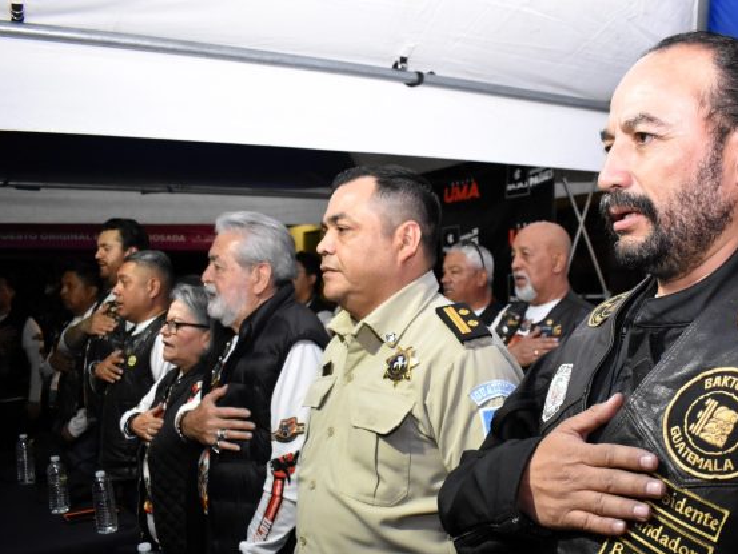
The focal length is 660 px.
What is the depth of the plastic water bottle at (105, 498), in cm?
296.3
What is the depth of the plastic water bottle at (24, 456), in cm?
380.7
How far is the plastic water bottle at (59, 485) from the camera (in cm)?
328.1
